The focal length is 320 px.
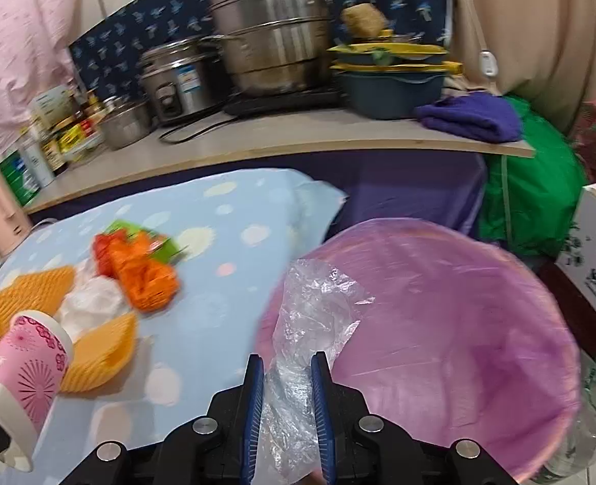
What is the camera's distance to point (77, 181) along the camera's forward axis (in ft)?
2.394

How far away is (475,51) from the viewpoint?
67.3cm

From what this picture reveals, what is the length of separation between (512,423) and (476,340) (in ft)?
0.338

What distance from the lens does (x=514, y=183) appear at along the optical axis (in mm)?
557

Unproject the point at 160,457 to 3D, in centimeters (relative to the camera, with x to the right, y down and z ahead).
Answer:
(-3.1, 4.7, 5.4)

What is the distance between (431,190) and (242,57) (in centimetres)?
50.5

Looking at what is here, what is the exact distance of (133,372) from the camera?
0.246 metres

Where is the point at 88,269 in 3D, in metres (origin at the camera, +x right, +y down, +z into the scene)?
(-0.275, 0.027, 0.351)

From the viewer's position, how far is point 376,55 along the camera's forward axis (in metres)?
0.458

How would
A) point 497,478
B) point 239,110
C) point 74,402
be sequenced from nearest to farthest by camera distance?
point 497,478, point 74,402, point 239,110

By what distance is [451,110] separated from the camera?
0.467m

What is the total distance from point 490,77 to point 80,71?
149.1 cm

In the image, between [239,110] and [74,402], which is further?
[239,110]

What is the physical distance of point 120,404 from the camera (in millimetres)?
219

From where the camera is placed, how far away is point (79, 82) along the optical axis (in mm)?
1048

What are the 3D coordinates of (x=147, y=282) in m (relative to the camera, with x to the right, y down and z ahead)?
(-0.151, 0.037, 0.291)

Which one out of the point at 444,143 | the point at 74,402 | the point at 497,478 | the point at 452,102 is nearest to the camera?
the point at 497,478

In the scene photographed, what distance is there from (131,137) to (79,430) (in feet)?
2.891

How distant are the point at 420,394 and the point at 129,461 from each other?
0.360 meters

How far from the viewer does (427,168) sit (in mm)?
595

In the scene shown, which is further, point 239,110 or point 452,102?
point 239,110

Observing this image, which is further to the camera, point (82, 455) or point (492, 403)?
point (492, 403)

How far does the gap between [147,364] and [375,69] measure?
54.8 cm
